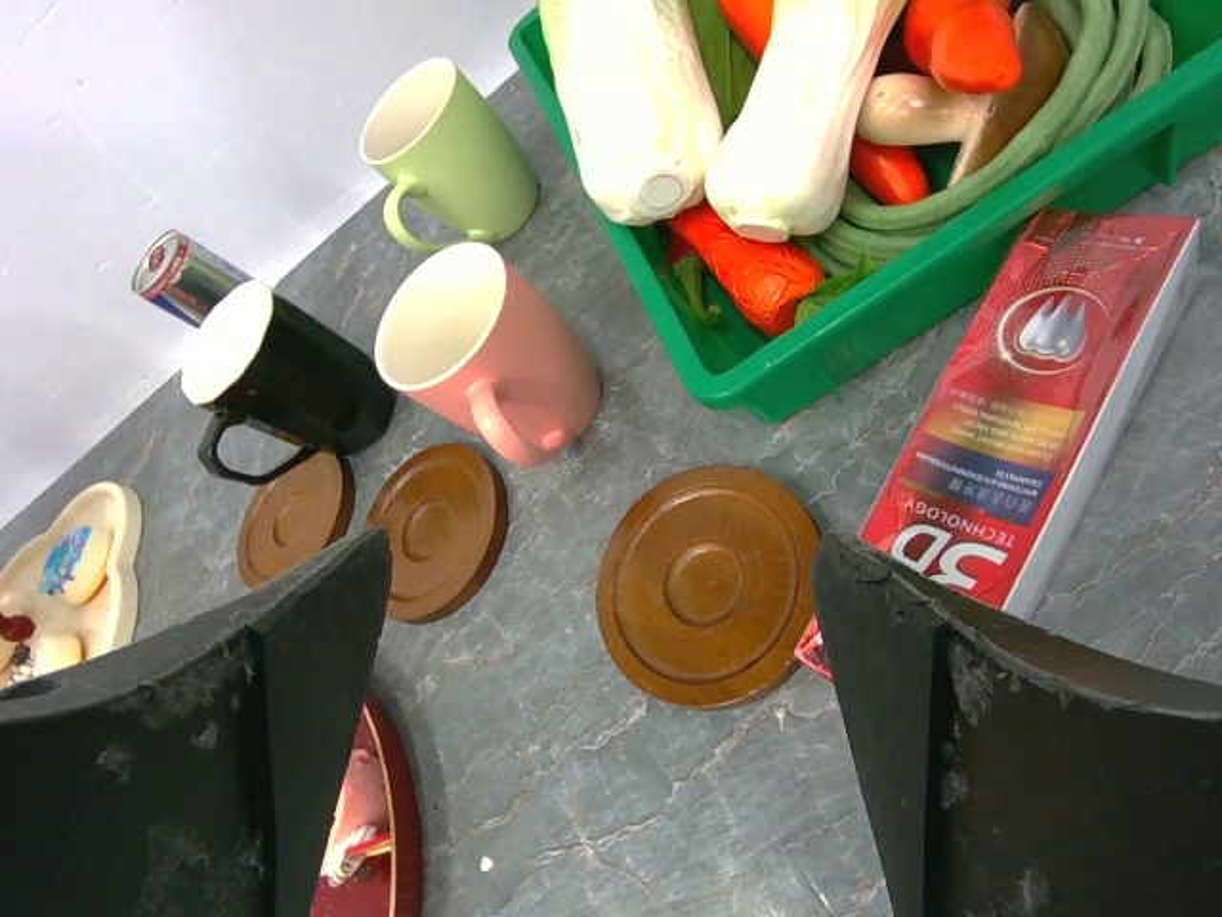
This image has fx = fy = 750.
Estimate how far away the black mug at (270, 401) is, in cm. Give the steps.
Physical span: about 11.6 cm
Endpoints: (191, 347), (348, 454)
Span in the image = sqrt((348 - 191)^2 + (454 - 347)^2) = 190 px
Distance = focal length * physical span / span in the image = 750 * 11.6 / 190 = 45.8 cm
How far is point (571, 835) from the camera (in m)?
0.328
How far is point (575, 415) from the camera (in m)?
0.400
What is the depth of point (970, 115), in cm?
30.1
